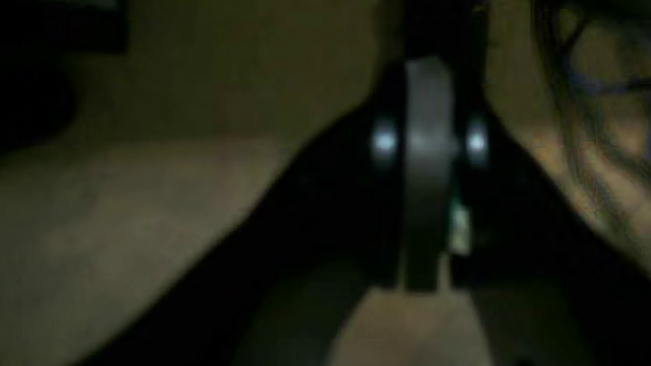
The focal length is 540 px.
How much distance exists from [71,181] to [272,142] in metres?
0.295

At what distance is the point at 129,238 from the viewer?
3.005 ft

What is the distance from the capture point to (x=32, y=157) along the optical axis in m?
0.842

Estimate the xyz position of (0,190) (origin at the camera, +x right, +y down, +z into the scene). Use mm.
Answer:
(-460, 7, 869)

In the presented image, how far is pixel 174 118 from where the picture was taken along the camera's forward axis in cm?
81.2

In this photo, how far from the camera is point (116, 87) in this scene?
78.7 cm

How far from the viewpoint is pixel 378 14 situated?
731 mm

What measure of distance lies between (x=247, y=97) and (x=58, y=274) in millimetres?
431

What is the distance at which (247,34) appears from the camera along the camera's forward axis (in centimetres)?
74.8

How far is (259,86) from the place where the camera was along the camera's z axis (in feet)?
2.581

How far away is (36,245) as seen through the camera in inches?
36.20

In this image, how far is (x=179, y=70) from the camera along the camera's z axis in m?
0.775

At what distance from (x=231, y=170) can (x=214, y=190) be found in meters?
0.045

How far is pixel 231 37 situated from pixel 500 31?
0.393 meters

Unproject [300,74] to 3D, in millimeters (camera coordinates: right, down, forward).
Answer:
(-33, -156, 778)

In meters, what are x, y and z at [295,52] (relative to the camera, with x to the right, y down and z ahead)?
(-0.040, -0.183, 0.760)

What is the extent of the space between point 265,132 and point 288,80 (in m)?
0.089

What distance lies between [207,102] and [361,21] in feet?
0.808
